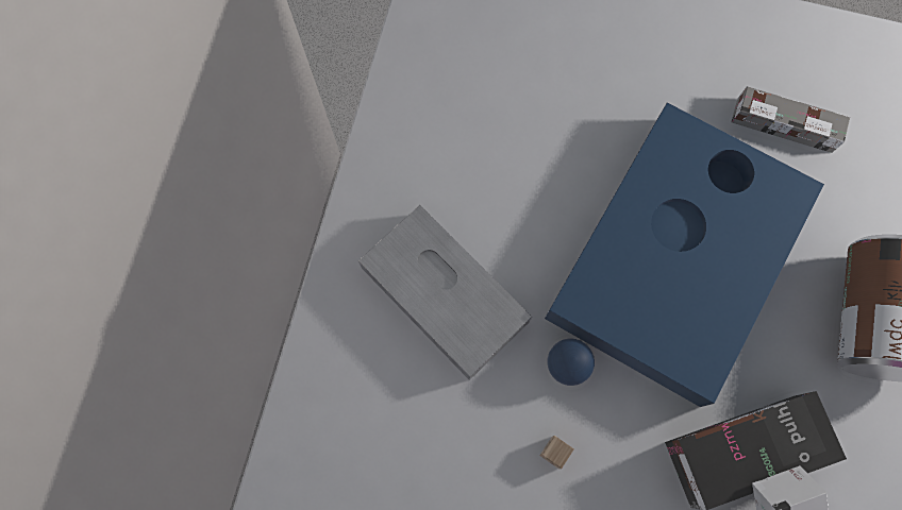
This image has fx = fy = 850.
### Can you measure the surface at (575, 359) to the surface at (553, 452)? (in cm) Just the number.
7.9

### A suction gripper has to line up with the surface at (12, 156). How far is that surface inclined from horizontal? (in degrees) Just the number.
90

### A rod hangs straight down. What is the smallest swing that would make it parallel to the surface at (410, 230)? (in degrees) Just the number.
90

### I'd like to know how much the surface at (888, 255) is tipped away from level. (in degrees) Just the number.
33

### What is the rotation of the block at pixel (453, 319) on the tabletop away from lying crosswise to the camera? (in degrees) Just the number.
46

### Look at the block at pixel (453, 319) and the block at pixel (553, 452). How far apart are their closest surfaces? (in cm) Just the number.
8.3

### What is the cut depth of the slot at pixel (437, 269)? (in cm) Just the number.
0.5

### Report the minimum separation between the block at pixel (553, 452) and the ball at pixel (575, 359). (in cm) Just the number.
4.3

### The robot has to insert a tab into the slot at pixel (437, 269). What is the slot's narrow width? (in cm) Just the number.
2.0

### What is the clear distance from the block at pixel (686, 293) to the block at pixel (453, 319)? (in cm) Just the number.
1.4

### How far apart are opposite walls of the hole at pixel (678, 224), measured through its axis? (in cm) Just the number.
4.7

